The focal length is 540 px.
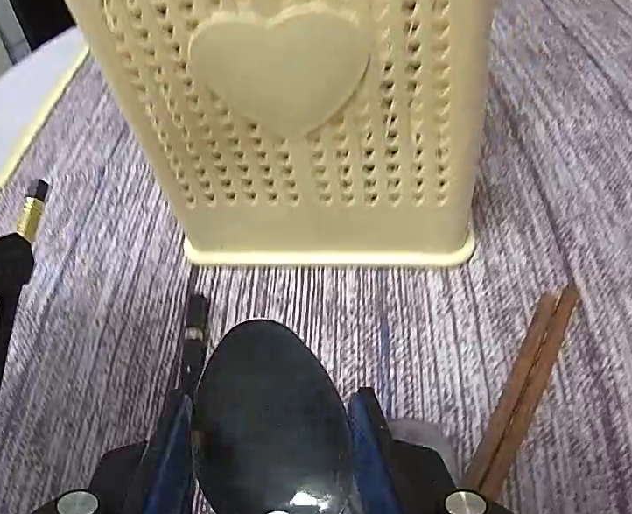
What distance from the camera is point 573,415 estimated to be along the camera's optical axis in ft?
0.557

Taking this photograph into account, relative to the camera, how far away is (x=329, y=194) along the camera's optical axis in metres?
0.202

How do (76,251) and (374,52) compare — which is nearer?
(374,52)

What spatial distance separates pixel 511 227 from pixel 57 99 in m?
0.351

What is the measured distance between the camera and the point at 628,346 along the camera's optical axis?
0.599 ft

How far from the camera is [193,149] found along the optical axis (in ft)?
0.637

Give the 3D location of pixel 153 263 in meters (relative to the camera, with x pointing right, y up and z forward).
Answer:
(-0.077, -0.003, 0.247)

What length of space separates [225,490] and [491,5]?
0.144 m

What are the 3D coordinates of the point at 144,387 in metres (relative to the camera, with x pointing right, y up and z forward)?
(-0.067, -0.051, 0.200)

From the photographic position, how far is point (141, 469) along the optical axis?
0.270 ft

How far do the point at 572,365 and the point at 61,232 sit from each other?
0.258 m

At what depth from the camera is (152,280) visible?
0.785 ft

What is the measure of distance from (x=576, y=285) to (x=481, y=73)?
10.2 centimetres

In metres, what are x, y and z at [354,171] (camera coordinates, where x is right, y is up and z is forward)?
(0.014, 0.031, 0.192)

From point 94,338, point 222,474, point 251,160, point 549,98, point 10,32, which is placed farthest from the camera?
point 10,32

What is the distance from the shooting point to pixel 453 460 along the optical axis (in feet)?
0.548

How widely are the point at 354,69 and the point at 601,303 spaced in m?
0.135

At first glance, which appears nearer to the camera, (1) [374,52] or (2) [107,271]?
(1) [374,52]

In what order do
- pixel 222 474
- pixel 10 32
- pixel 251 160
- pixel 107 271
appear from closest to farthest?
1. pixel 222 474
2. pixel 251 160
3. pixel 107 271
4. pixel 10 32

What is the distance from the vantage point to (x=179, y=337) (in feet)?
0.710

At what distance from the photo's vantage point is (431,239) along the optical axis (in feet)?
0.704

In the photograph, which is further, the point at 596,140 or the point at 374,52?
the point at 596,140

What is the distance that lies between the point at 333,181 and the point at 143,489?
0.141 meters
